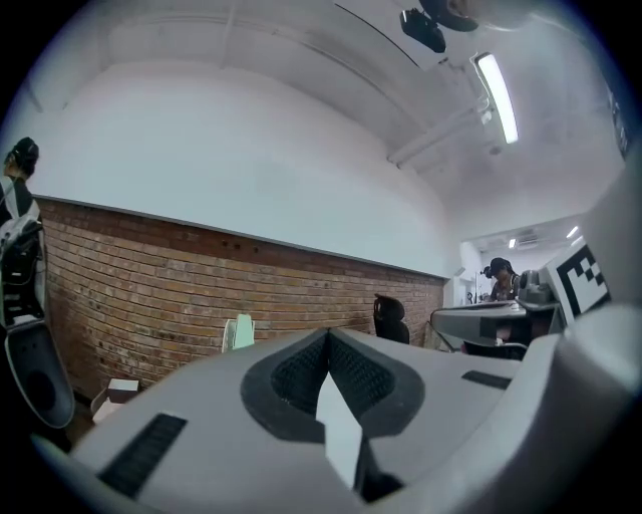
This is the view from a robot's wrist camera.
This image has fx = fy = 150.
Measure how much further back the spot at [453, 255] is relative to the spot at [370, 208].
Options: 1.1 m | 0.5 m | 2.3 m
1.1 m
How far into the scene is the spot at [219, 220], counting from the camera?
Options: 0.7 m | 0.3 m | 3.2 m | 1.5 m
0.7 m
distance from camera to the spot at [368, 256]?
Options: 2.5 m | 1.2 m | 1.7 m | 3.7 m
1.2 m
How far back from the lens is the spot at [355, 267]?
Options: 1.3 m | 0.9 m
1.3 m
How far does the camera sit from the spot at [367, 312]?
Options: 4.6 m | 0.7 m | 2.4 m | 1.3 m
1.3 m
